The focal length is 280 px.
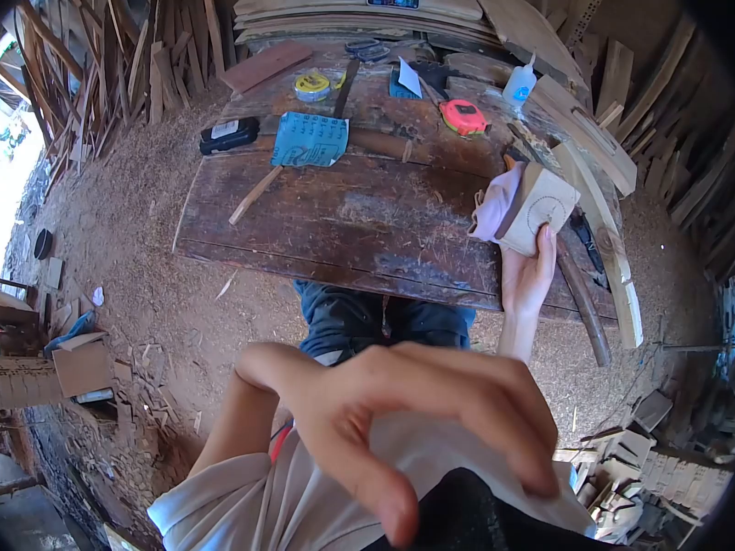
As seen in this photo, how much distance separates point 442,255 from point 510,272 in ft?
0.313

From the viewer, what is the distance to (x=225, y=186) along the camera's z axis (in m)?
0.371

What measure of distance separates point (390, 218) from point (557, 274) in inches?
10.97

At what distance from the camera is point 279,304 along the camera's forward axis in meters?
1.223

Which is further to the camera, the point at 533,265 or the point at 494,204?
the point at 533,265

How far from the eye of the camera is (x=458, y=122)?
38.7cm

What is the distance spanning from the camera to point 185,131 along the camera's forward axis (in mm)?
1309

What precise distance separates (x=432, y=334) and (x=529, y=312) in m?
0.274

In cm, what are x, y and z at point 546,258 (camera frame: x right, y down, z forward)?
(20.1, -2.0, 26.9)

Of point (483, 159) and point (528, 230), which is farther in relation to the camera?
point (483, 159)

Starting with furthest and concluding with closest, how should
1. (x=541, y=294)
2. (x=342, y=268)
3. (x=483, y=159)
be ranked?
(x=483, y=159) > (x=342, y=268) > (x=541, y=294)

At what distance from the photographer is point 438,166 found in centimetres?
39.6

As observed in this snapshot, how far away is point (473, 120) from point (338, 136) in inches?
8.67

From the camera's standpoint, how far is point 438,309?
61.2cm

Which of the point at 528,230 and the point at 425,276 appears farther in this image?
the point at 425,276

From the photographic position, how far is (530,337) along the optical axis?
1.047ft

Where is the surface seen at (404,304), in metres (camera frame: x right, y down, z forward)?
(0.091, 0.071, 0.681)

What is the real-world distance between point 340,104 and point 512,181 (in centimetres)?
30.6

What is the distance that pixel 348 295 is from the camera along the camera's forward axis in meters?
0.603

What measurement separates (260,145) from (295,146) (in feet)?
0.211

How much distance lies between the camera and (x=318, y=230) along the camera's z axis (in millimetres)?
367

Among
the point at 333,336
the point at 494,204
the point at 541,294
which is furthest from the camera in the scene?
the point at 333,336

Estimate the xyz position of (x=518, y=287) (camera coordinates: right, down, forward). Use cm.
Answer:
(19.1, 1.4, 32.0)
